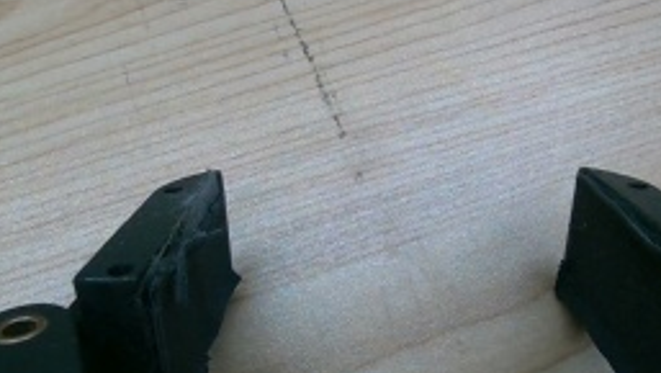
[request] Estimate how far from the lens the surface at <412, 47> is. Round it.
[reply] 13 cm
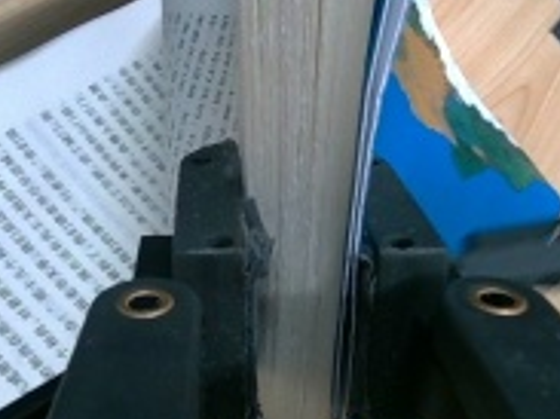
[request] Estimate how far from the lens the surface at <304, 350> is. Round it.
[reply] 9 cm
